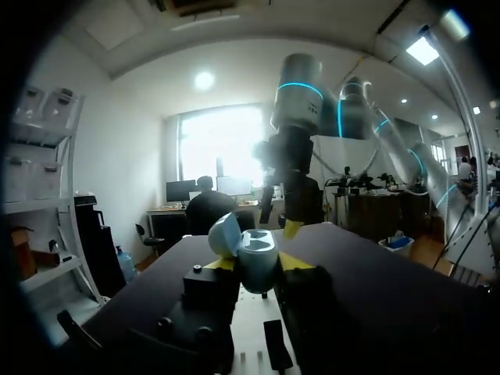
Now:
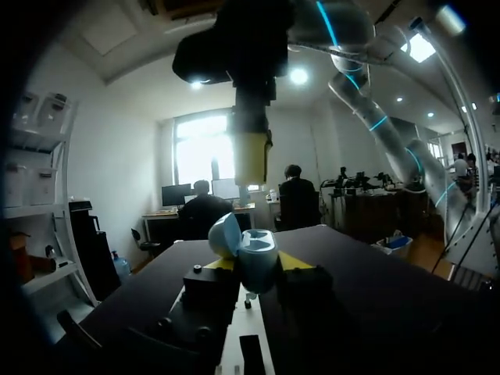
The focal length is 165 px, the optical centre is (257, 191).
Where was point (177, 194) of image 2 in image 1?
[182, 190]
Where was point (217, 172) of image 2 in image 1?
[221, 168]
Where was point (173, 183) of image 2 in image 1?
[178, 179]
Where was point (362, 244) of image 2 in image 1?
[368, 242]
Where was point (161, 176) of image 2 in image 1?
[165, 172]
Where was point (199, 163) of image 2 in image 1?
[204, 160]
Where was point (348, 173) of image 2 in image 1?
[351, 173]
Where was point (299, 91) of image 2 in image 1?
hidden
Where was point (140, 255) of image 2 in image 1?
[144, 250]
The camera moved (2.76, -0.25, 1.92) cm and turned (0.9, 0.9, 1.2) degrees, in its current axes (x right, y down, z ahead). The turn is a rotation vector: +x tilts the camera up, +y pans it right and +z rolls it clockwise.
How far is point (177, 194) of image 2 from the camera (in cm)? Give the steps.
In image 1: (182, 190)
Lens distortion: too large to triangulate
Estimated depth ≈ 236.1 cm
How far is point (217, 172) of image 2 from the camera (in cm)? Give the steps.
In image 1: (221, 168)
Lens distortion: small
With the camera's turn undone = (221, 168) rotated by (-0.9, -0.9, -1.2) degrees = (218, 171)
Shift in x = 218 - 217 = 1 px, too small to triangulate
Estimated depth ≈ 286.2 cm
